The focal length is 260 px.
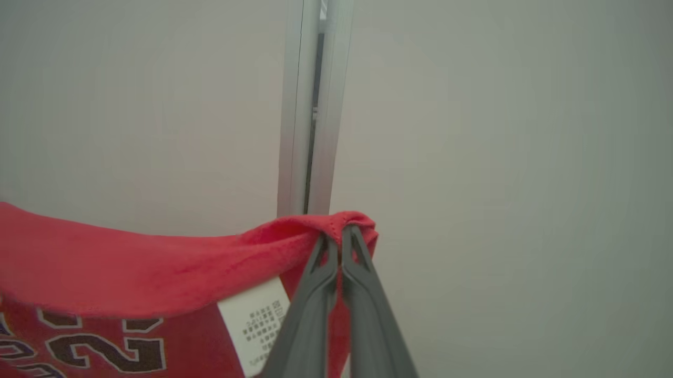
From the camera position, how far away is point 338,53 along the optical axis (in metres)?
0.292

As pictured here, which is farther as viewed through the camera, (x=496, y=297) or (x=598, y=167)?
(x=496, y=297)

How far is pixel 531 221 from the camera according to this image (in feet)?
0.923

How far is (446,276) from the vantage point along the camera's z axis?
1.044ft

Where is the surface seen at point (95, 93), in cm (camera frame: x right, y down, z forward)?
(-35.1, -16.8, 36.6)

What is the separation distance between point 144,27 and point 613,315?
67.1 centimetres

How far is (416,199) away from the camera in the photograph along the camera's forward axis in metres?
0.309

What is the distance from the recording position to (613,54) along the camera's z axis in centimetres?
23.0

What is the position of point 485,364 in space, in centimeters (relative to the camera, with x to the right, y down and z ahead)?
(19.4, 20.3, 32.9)

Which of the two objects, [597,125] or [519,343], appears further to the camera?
[519,343]

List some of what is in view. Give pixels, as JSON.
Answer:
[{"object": "white care label", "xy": [257, 325]}]

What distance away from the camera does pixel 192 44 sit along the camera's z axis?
32.3 cm

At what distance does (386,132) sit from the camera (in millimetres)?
303

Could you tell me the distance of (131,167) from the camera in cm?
38.2

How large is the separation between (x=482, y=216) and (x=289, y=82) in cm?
27.6

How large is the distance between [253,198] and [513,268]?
0.335m

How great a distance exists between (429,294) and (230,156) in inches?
12.48

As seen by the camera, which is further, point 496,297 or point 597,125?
point 496,297
